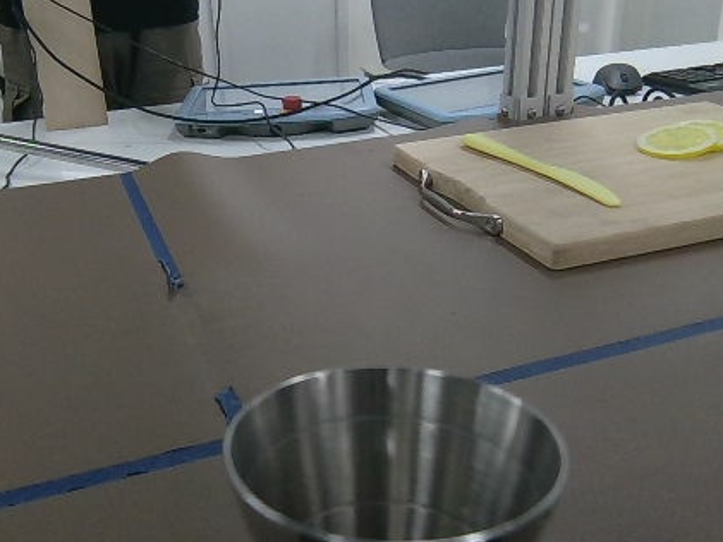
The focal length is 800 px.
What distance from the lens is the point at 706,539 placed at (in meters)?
0.286

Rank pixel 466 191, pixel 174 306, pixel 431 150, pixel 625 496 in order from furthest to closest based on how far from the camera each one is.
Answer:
pixel 431 150 > pixel 466 191 > pixel 174 306 > pixel 625 496

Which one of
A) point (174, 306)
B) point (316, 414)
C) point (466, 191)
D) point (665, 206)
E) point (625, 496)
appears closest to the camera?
point (316, 414)

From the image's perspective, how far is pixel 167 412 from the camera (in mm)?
359

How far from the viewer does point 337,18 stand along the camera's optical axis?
2.662 meters

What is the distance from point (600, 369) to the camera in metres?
0.387

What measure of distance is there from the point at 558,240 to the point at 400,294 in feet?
0.333

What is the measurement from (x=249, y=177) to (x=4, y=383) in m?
0.314

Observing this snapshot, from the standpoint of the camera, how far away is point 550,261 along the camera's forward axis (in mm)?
481

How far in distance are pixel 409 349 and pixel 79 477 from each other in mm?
170

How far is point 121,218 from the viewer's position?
0.576 meters

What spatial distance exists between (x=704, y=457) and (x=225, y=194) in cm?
40.5

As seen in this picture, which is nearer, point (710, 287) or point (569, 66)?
point (710, 287)

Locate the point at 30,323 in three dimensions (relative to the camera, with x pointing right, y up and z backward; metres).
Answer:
(-0.184, -0.029, -0.436)

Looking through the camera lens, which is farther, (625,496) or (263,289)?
(263,289)

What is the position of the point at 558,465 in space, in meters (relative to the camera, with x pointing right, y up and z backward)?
(0.045, -0.045, -0.185)

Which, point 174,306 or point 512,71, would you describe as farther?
point 512,71

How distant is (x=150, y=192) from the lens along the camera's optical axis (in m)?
0.627

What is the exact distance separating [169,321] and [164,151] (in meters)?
0.698

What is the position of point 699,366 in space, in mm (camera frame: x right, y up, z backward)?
(161, -45, -388)

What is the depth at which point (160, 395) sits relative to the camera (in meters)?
0.372

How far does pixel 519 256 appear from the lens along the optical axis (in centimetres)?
50.4

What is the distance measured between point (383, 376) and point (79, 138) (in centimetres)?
105.4
